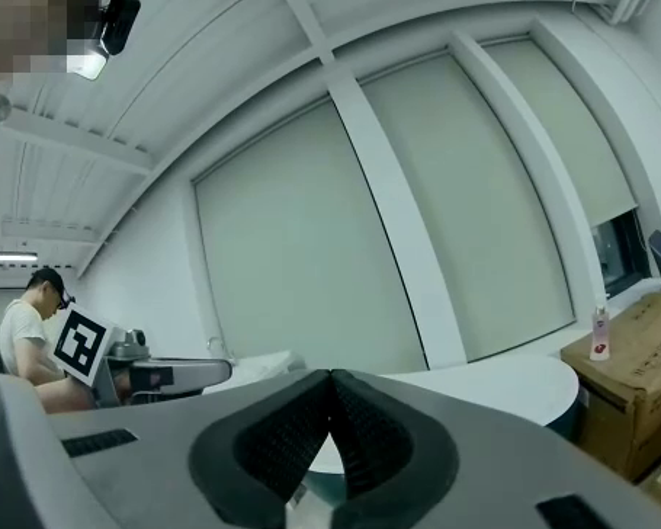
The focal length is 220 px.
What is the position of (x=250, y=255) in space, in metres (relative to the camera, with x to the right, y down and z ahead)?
(-0.659, -0.080, 1.747)

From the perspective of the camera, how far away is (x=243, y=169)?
6.000 ft

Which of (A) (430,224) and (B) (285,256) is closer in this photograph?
(A) (430,224)

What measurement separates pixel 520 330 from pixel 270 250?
5.995 feet

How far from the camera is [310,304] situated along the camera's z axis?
60.72 inches

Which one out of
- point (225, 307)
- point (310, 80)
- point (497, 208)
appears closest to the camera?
point (497, 208)

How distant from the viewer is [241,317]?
1756 millimetres

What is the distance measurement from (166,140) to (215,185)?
2.418 ft

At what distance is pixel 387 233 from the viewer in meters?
1.359

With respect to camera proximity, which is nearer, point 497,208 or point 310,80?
point 497,208

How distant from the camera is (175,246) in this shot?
1872 mm

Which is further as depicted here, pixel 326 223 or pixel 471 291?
pixel 326 223

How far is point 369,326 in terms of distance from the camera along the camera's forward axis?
139.1cm

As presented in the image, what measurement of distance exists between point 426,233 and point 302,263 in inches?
33.86

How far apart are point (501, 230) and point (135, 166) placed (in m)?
3.111

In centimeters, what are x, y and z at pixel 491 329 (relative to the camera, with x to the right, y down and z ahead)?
(100.0, 39.6, 115.0)

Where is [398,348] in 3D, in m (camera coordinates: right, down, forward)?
(0.438, 0.535, 1.318)

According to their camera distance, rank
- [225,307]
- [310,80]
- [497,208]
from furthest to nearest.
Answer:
[225,307] > [310,80] > [497,208]

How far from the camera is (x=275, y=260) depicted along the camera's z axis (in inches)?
65.27

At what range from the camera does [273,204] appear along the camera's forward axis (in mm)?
1689

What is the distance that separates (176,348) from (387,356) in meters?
1.996

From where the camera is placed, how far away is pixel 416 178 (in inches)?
53.15

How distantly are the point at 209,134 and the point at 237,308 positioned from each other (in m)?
1.664
